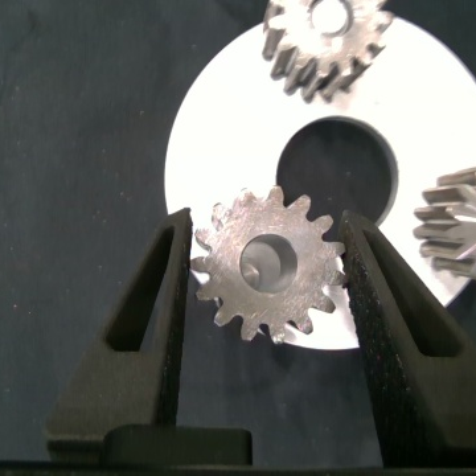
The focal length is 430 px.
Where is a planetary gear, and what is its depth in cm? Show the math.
Location: (324, 45)
Edge pixels: (263, 50), (380, 50)
Size in pixels = 380 - 263 = 117 px
Real size ≈ 4.3 cm
Depth = focal length · real size / size in pixels = 430 · 4.3 / 117 = 15.8 cm
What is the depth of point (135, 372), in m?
0.07
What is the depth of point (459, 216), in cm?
15.7
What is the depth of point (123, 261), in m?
0.18
